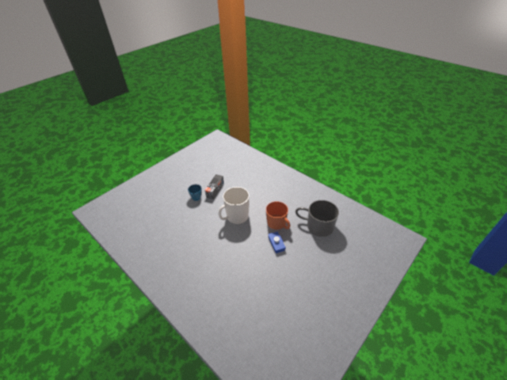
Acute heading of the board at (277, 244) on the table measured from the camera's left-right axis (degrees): 71
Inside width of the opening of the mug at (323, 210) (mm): 90
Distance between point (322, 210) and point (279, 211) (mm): 142
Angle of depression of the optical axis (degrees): 44
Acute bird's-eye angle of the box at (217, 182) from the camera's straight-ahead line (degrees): 21
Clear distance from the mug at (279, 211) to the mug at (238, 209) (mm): 56
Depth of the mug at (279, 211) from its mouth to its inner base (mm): 60
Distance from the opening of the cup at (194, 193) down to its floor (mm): 43
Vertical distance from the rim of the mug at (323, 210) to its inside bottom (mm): 72
